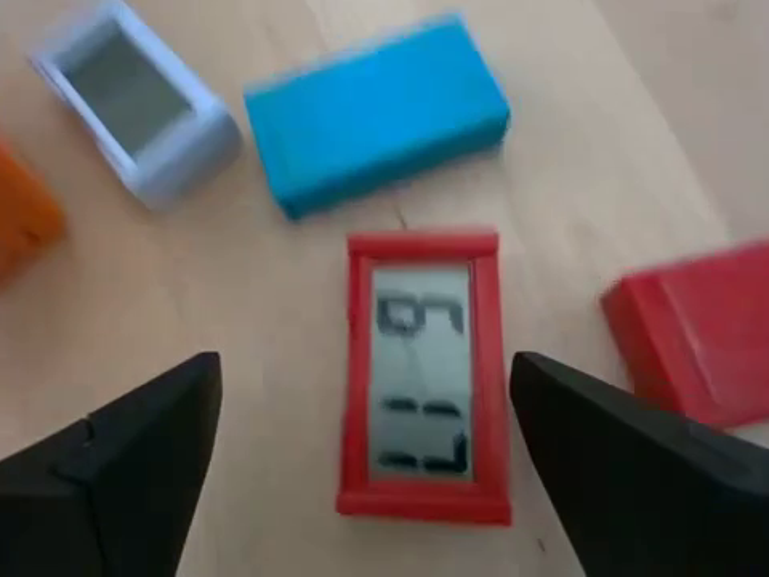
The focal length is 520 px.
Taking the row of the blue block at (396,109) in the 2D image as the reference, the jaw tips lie below it.
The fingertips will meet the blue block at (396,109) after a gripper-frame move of 0.7 cm to the right, 5.1 cm up and 4.1 cm forward.
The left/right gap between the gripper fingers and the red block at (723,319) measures 6.9 cm to the right.
